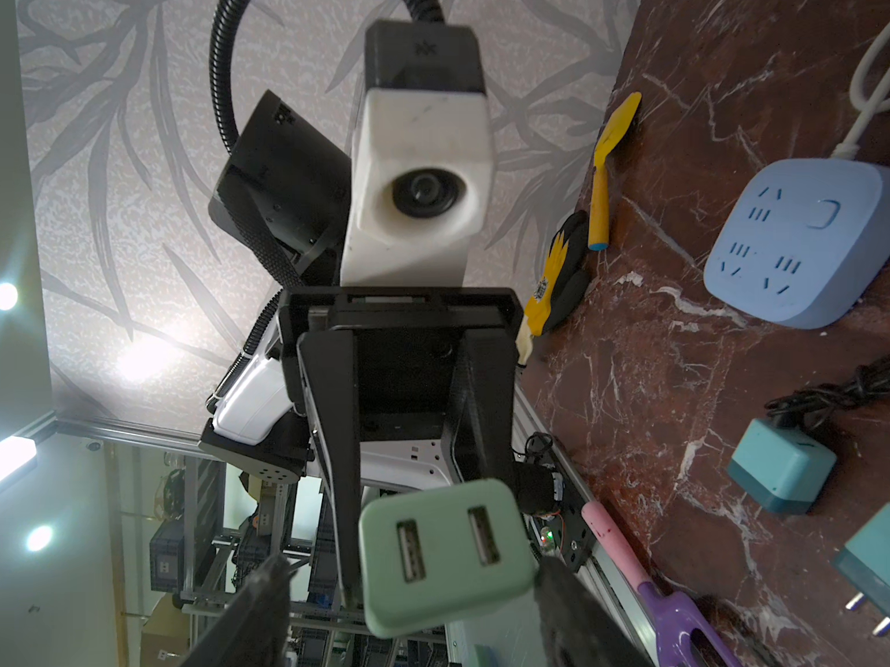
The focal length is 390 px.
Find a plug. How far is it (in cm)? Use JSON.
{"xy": [446, 559], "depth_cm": 8.9}
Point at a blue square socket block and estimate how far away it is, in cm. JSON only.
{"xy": [782, 463], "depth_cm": 24.5}
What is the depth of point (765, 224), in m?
0.283
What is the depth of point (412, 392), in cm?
17.3
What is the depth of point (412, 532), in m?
0.092
